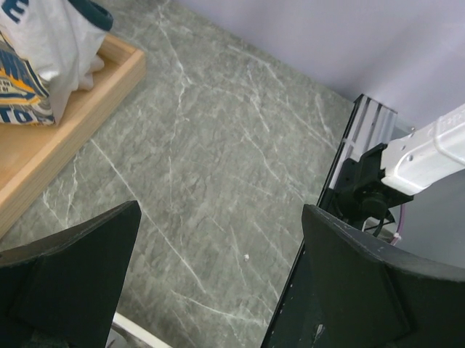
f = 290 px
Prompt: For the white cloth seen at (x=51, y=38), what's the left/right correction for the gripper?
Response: left: 18.6 cm

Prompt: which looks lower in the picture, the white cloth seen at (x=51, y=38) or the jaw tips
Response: the jaw tips

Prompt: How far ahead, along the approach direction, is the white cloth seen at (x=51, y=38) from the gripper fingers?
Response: about 21.5 cm

